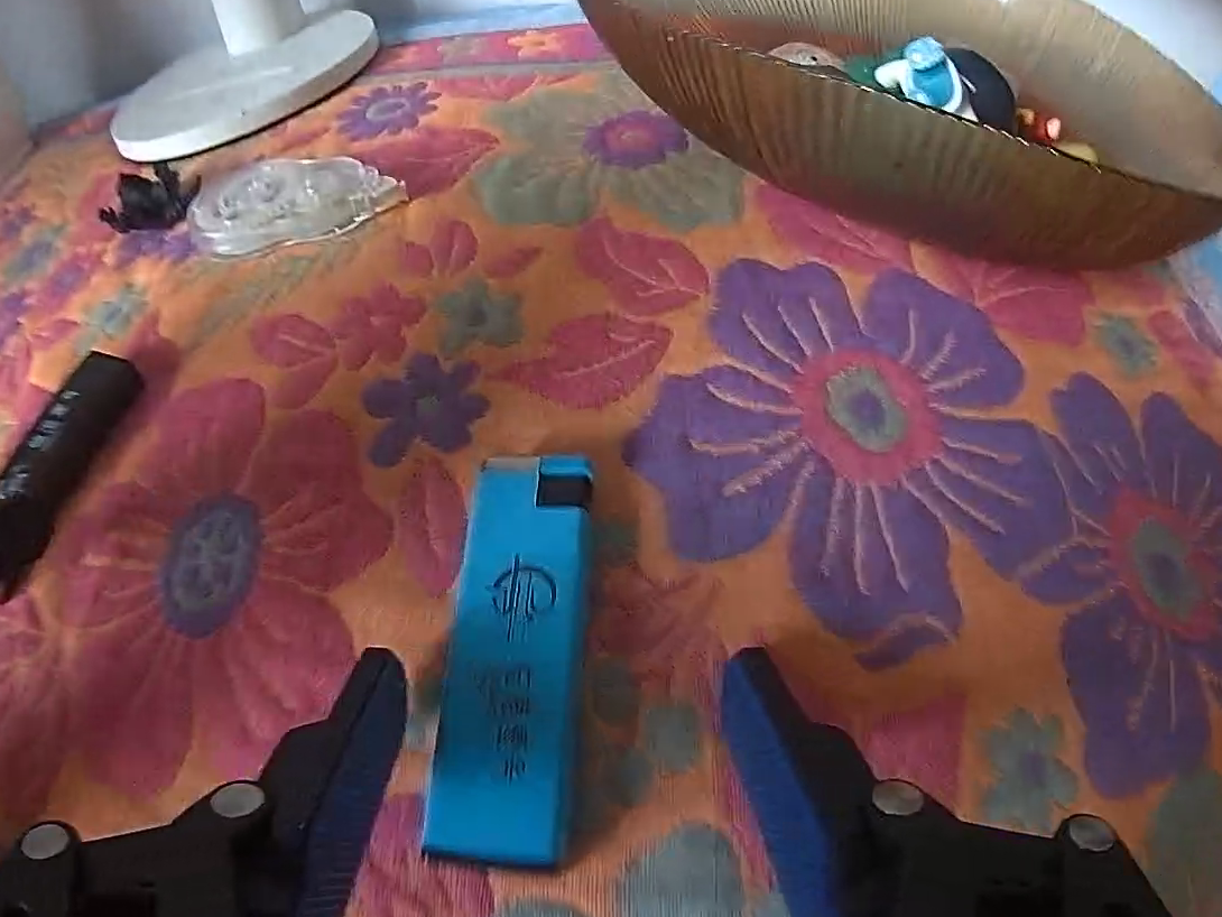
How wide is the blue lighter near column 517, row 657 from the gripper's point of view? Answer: 24 mm
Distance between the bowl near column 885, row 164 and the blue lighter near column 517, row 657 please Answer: 140 mm
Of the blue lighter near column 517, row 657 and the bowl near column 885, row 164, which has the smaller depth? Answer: the blue lighter
